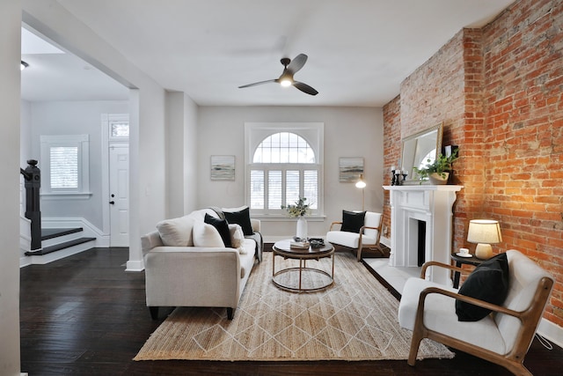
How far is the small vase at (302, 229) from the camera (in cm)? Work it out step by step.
Opposite edges: (302, 216), (302, 239)
Physical span ≈ 31.9 cm
Span in pixels = 239 - 216 = 23 px
Focal length ≈ 270 px
Distance = focal length × physical span / span in pixels = 270 × 31.9 / 23 = 374.5 cm
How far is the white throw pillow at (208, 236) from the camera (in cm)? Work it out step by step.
Opposite edges: (192, 242), (223, 242)
Physical span ≈ 32.1 cm
Span in pixels = 223 - 192 = 31 px
Distance = focal length × physical span / span in pixels = 270 × 32.1 / 31 = 279.6 cm
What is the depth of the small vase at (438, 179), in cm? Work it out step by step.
Opposite edges: (428, 178), (448, 178)
Physical span ≈ 23.9 cm
Span in pixels = 448 - 428 = 20 px
Distance = focal length × physical span / span in pixels = 270 × 23.9 / 20 = 322.6 cm
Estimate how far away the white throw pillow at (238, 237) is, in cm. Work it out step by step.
Opposite edges: (235, 224), (240, 254)
Physical span ≈ 38.0 cm
Span in pixels = √((240 - 235)² + (254 - 224)²) = 30 px
Distance = focal length × physical span / span in pixels = 270 × 38.0 / 30 = 342.0 cm
